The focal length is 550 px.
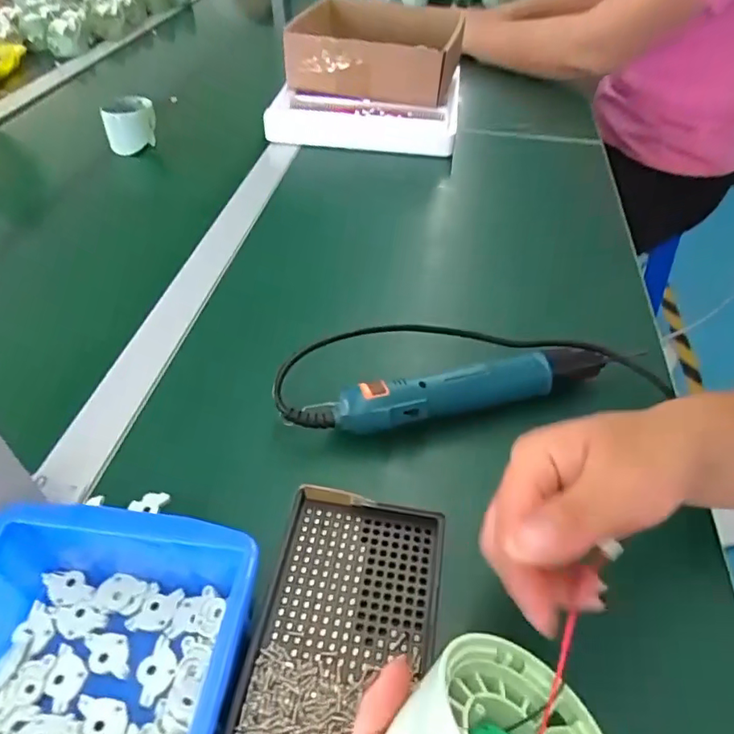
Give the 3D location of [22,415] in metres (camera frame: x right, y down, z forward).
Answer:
(-0.698, 0.099, 1.110)

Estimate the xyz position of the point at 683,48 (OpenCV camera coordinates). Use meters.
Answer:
(0.477, -0.480, 0.824)

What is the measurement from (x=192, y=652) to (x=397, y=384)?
0.655ft

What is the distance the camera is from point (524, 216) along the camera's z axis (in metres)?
0.769

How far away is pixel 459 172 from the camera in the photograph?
2.329ft

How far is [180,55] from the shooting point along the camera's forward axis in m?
1.249

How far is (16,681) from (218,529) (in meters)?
0.119

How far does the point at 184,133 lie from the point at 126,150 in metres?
0.082

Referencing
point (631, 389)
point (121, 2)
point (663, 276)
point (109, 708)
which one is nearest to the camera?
point (109, 708)

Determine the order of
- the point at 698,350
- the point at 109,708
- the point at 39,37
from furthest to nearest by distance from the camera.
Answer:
the point at 698,350 → the point at 39,37 → the point at 109,708

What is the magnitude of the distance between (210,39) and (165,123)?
2.365 feet

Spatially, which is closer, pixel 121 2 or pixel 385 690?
pixel 385 690

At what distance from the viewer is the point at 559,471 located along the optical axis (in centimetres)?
23.5

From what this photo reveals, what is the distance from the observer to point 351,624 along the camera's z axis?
11.35 inches

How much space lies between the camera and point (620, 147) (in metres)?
0.972

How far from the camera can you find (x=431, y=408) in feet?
1.238

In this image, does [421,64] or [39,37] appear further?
[39,37]

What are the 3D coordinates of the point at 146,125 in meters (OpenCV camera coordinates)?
(-0.292, -0.321, 0.725)

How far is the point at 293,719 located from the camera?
252 mm

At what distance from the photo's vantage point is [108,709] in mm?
261

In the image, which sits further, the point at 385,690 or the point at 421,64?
the point at 421,64

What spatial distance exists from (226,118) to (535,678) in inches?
56.43

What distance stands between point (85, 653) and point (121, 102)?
0.689m
